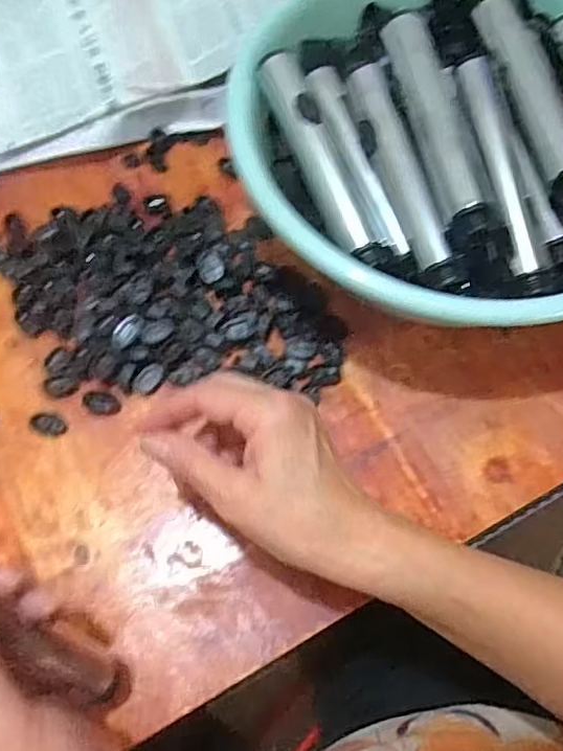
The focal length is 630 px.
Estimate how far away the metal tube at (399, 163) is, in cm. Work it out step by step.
Edges: (359, 67), (447, 288)
True span ~ 14.1 cm
Apparent span = sqrt((447 - 359)**2 + (288 - 67)**2) = 238 px
Distance from the camera = focal length * true span / apparent span = 630 * 14.1 / 238 = 37.3 cm
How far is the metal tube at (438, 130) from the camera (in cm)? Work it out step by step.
Edges: (399, 14), (467, 208)
True span ~ 12.1 cm
Apparent span = sqrt((467 - 399)**2 + (208 - 14)**2) = 206 px
Distance from the camera = focal length * true span / apparent span = 630 * 12.1 / 206 = 37.0 cm
